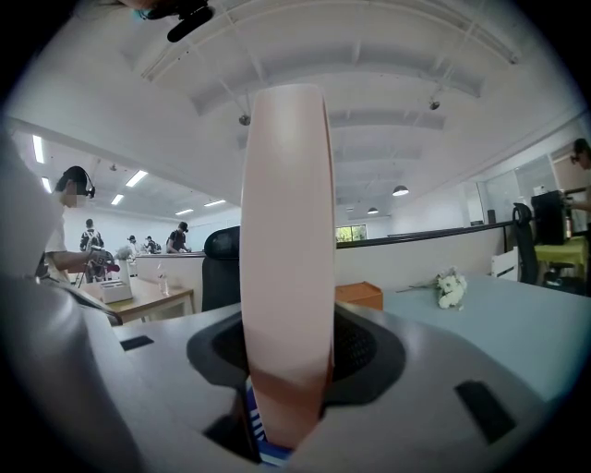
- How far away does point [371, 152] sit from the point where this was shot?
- 340.1 centimeters
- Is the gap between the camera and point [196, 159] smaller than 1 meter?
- No
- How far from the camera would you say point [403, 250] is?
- 59.9 centimeters
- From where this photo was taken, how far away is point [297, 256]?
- 6.9 centimeters
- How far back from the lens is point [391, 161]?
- 355.6 centimeters
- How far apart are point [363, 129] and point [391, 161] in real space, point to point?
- 162.6 centimeters
